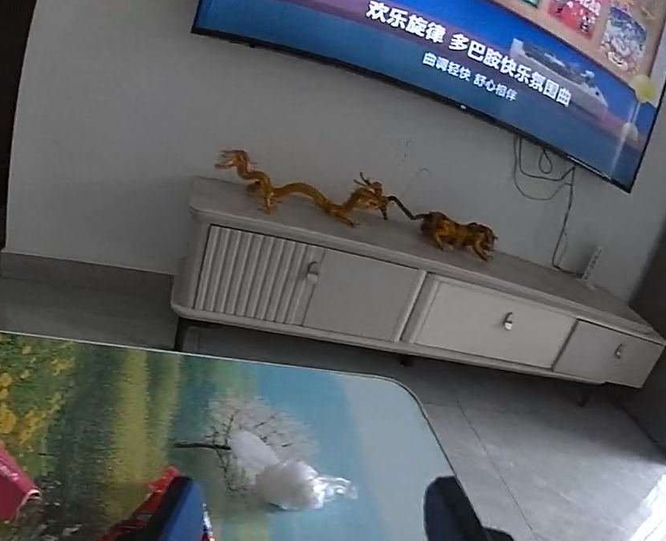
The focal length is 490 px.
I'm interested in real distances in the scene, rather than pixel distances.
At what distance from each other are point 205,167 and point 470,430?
1068 mm

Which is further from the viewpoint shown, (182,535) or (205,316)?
(205,316)

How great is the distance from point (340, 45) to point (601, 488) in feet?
4.871

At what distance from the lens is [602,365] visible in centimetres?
160.1

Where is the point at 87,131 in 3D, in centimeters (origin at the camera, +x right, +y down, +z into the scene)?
(-68.3, -42.2, 123.0)

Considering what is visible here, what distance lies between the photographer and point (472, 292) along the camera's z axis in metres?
1.364

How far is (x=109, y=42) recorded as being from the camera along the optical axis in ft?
3.758

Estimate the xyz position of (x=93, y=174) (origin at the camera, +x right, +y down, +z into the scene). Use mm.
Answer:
(-682, -300, 1283)

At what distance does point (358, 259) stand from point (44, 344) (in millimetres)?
906

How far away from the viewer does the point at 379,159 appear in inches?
56.16

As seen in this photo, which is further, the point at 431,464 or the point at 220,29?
the point at 220,29

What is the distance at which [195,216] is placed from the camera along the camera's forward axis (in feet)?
3.672

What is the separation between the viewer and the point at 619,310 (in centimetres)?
164.8

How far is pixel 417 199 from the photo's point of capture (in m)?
1.509

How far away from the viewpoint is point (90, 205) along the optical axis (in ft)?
4.319

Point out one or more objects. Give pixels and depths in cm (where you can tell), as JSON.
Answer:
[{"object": "clear plastic wad", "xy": [286, 476]}, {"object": "white TV cabinet", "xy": [401, 292], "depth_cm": 131.3}]

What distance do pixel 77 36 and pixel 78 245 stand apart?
63.7cm

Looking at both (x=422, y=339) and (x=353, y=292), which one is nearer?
(x=353, y=292)
